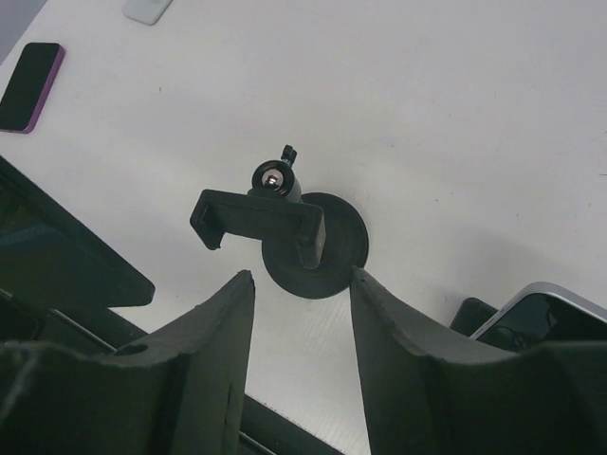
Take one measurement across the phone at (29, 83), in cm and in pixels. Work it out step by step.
Physical size ≈ 14.8 cm
Opposite edges: (9, 131), (48, 42)
Size in the image = √((48 - 9)² + (131 - 42)²) = 97 px
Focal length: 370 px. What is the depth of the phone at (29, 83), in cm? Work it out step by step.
Depth = focal length × physical size / size in the image = 370 × 14.8 / 97 = 56.5 cm
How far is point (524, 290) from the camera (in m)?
0.195
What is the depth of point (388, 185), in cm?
39.7
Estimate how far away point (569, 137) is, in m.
0.375
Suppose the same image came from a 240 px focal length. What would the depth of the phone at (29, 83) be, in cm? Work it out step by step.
Depth = focal length × physical size / size in the image = 240 × 14.8 / 97 = 36.6 cm
